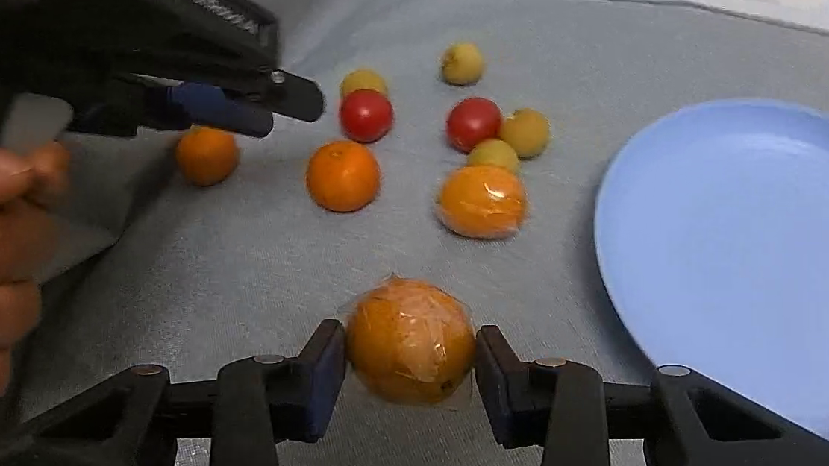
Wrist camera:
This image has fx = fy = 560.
The width across the orange located at x=343, y=171 works out to 1.5 inches.
Of the blue plate and the tomato located at x=476, y=121, the more remote from the camera is the tomato.
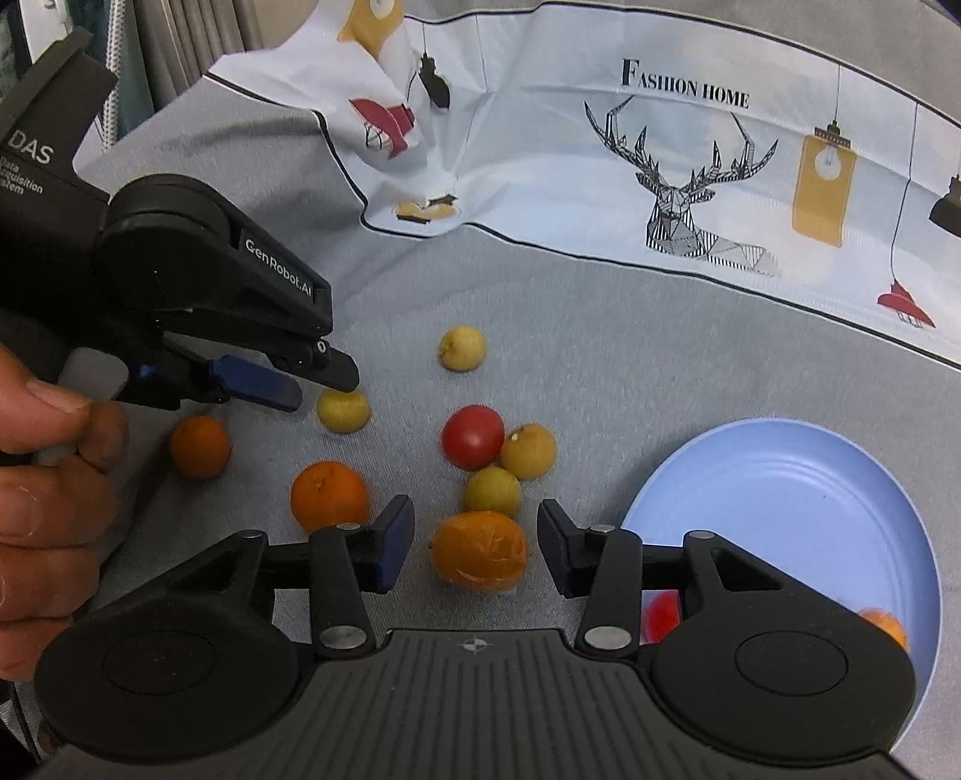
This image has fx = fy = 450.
The width across the red fruit located at x=472, y=437 works out to 1.2 inches.
Of the red fruit located at x=472, y=437 and the cloth located at x=629, y=361, the more remote from the camera is the cloth.
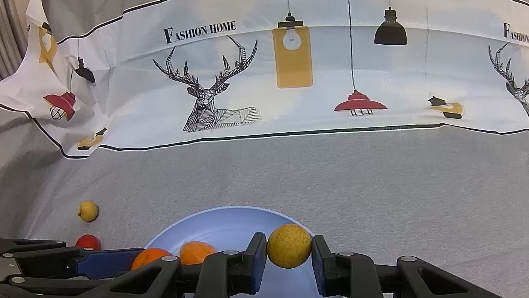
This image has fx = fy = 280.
The width across the small yellow-brown fruit located at x=288, y=244 works out to 0.9 inches.
Of the small yellow-brown fruit located at x=288, y=244 and the red fruit located at x=86, y=241, the more remote from the camera is the red fruit.
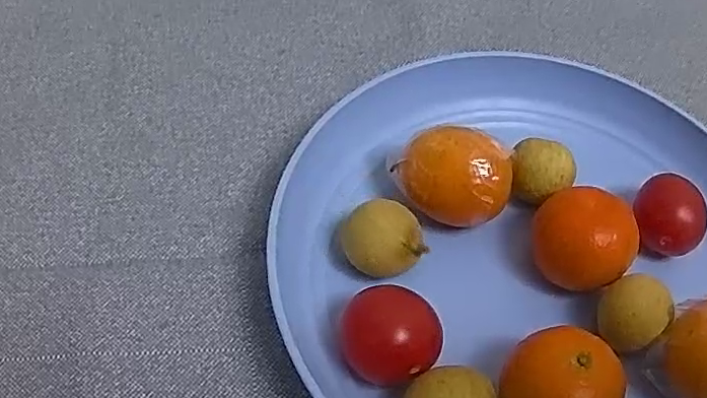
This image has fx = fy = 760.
The width across the tomato located at x=391, y=335 works out to 1.2 inches.
Of the tomato located at x=391, y=335 and the blue plate, the more remote from the camera is the blue plate.
